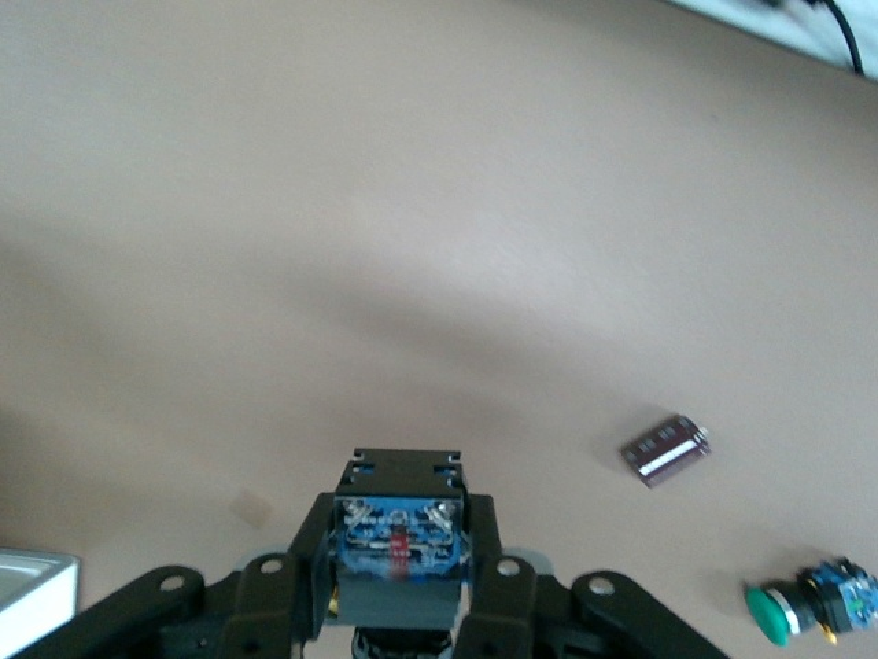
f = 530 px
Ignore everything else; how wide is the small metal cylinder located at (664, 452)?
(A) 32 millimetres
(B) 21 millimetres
A
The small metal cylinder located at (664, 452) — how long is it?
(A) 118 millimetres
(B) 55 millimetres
B
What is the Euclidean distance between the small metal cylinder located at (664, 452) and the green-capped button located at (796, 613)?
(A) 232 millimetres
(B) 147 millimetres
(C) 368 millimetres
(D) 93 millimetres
B
